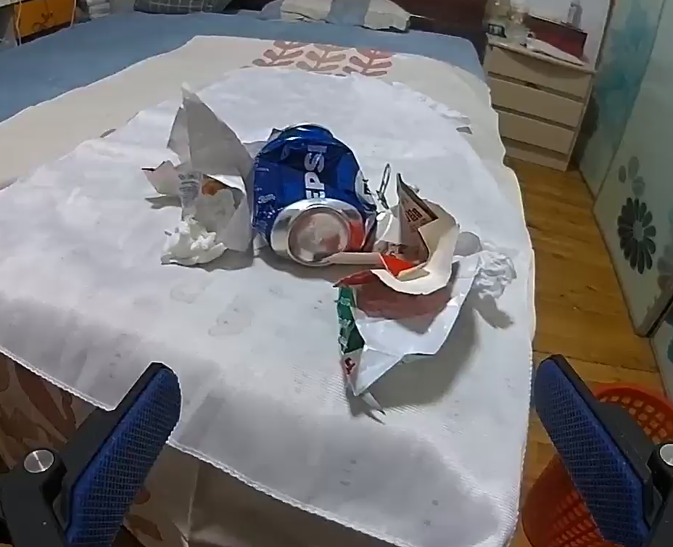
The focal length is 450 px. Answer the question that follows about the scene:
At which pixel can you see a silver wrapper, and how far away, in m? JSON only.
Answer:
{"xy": [399, 333], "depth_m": 0.249}

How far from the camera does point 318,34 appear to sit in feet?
4.309

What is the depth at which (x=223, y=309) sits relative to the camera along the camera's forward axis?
264mm

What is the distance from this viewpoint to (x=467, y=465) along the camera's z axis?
22.3 cm

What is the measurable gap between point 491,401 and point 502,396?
1.2cm

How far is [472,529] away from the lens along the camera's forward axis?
204 millimetres

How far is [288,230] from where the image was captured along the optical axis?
298 mm

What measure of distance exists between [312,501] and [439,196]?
33.6 centimetres

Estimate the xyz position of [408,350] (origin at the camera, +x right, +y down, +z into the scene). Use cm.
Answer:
(3.8, 4.1, 23.5)

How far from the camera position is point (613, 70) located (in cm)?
150.6

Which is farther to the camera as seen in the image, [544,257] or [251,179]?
[544,257]

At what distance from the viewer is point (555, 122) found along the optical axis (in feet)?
5.432

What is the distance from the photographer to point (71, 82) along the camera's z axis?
816mm

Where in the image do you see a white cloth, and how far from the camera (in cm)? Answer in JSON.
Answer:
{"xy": [65, 275], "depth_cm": 27.2}

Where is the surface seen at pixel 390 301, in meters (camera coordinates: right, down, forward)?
(0.033, 0.017, 0.272)

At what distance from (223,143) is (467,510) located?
0.889 feet

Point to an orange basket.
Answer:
[645, 420]

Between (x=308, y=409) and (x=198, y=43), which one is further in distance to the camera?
(x=198, y=43)

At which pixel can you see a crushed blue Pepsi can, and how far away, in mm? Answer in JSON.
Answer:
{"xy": [304, 188], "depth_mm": 324}

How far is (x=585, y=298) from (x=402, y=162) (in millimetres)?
904

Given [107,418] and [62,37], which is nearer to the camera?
[107,418]
